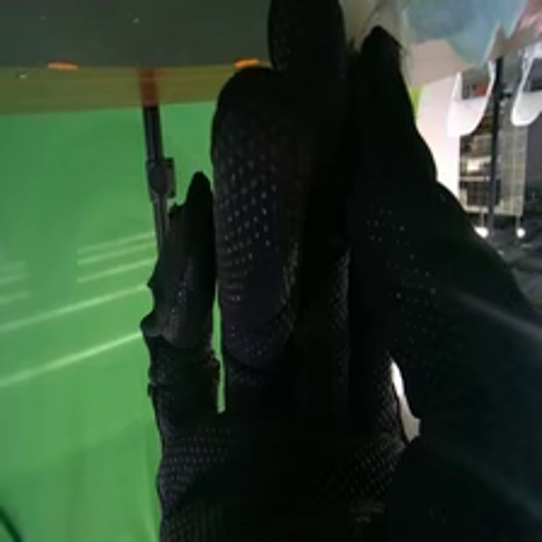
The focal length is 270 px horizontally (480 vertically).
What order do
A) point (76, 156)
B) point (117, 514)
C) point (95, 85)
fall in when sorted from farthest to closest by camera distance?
point (117, 514) > point (76, 156) > point (95, 85)

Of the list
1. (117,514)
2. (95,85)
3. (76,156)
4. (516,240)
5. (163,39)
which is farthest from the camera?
(516,240)

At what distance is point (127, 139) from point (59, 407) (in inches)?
25.93

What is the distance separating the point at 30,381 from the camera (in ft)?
3.371

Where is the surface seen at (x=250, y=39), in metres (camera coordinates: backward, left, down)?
(-0.224, 0.019, -0.106)

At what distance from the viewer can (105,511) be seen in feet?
3.918

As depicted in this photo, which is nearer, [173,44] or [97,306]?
[173,44]

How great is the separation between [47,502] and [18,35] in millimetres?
1355

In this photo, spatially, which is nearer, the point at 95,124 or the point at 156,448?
the point at 95,124

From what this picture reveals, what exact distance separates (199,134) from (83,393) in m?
0.763

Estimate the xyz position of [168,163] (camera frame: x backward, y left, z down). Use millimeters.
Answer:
(-377, 146, -82)

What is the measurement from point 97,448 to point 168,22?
1295 millimetres

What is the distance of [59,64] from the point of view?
20.6cm

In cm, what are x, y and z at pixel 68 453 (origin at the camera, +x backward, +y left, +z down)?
(-111.1, 83.9, 42.5)

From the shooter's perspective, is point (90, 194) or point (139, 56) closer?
point (139, 56)

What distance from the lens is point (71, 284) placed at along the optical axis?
1.043 meters

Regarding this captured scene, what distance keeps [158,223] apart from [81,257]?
88.3 centimetres

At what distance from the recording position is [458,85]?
2502mm

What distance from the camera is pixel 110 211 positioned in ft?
3.497

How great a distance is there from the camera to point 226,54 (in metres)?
0.247

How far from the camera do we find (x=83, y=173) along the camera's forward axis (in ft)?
3.344

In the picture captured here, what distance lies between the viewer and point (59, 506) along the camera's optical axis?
44.13 inches

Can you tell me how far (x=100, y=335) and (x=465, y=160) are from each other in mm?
5596
